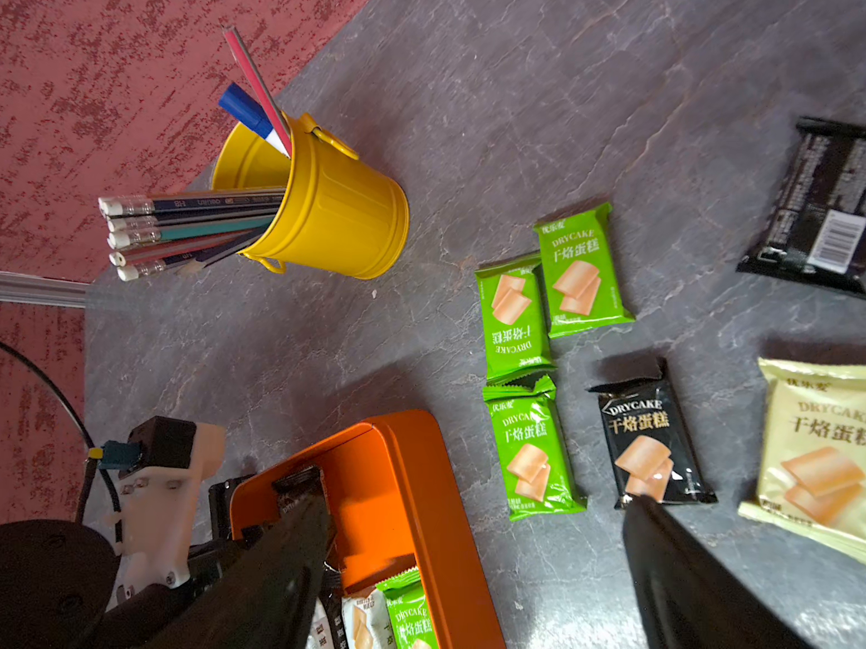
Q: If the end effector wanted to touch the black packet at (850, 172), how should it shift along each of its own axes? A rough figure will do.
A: 18 centimeters to the right, 6 centimeters up and 13 centimeters forward, relative to the hand.
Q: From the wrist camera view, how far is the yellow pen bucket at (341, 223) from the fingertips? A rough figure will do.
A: The gap is 23 centimeters.
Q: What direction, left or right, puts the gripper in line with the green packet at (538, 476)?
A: Hmm, right.
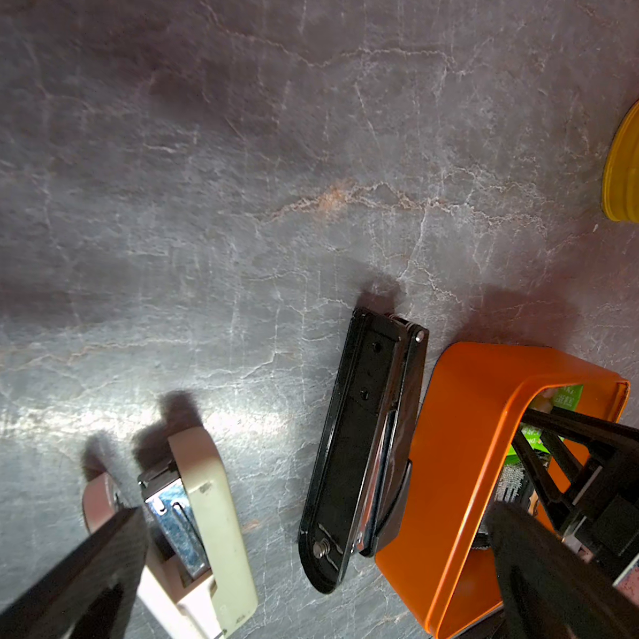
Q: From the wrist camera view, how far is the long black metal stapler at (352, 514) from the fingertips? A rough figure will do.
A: The gap is 11 centimeters.
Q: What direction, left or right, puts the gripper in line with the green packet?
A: Hmm, right.
